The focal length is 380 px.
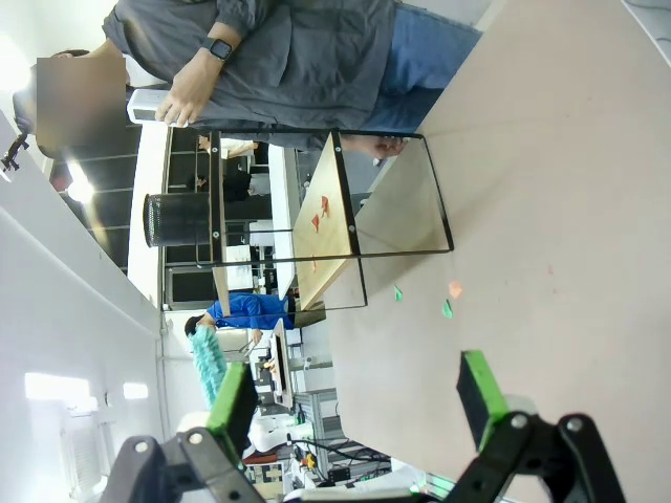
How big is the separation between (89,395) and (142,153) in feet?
9.94

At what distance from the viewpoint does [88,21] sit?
209.6cm

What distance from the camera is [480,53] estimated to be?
0.42 meters

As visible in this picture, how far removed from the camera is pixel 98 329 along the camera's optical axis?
10.396 ft

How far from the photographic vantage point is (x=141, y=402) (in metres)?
3.94

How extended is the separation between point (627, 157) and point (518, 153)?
5.94 inches

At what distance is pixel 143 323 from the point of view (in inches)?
180.90

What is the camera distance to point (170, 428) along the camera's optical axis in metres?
4.59

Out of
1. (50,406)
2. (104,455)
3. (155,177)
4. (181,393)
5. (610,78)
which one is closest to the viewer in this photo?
(610,78)

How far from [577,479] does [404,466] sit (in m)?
1.11

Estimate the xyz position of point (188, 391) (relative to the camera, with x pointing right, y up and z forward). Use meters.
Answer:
(-2.058, -1.845, 4.729)

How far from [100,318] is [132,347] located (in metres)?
0.95

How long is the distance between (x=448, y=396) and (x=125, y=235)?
181.47 inches

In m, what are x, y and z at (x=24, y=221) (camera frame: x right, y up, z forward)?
(-2.229, 0.265, 2.016)

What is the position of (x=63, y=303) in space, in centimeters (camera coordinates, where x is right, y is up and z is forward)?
(-227.2, -37.2, 253.7)

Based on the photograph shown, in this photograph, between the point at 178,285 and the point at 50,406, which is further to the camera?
the point at 178,285

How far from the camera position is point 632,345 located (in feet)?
0.83

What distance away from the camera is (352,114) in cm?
71.8

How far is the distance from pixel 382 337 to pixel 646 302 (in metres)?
0.62

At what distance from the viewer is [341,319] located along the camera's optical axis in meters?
1.11

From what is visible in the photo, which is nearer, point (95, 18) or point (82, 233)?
point (95, 18)

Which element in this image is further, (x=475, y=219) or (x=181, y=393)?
(x=181, y=393)

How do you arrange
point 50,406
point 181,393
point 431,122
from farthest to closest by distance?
point 181,393 → point 50,406 → point 431,122
